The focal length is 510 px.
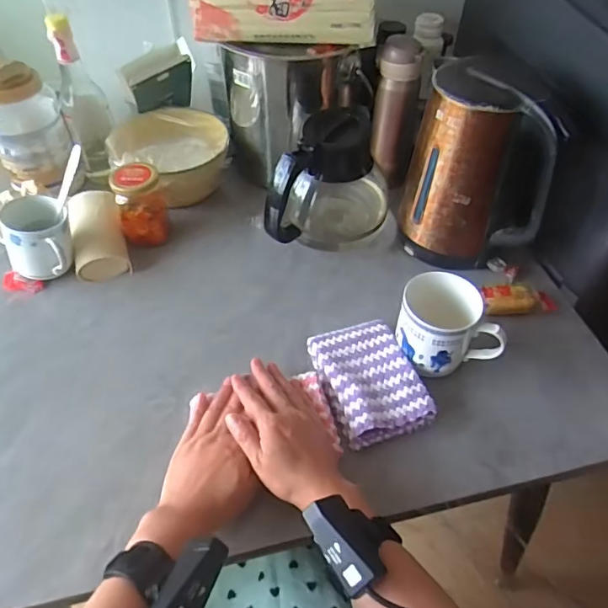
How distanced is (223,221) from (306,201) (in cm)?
16.5

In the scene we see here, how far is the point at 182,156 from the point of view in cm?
72.0

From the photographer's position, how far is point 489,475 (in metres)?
0.521

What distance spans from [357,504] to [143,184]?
1.582 feet

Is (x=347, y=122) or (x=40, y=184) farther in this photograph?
(x=40, y=184)

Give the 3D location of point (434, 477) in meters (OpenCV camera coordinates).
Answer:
(0.133, 0.176, 0.521)

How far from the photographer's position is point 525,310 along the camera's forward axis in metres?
0.633

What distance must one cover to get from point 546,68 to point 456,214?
0.721 feet

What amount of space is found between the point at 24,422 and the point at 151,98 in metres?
0.486

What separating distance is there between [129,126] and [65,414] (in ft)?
1.487

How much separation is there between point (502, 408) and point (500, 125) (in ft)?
1.007

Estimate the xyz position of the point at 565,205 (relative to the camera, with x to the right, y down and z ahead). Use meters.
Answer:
(0.331, -0.125, 0.648)

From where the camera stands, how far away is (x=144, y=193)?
68.6cm

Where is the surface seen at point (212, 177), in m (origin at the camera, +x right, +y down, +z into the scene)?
(-0.138, -0.191, 0.772)

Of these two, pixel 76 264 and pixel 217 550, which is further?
pixel 76 264

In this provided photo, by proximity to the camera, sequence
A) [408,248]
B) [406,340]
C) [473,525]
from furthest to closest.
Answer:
[473,525], [408,248], [406,340]

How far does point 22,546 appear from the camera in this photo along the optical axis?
0.475m

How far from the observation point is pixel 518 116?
53.9 cm

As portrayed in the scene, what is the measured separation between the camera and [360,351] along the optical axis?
58.7cm

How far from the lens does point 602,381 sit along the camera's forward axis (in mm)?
577

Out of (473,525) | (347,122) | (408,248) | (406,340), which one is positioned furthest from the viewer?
(473,525)

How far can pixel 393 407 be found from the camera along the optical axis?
541 mm
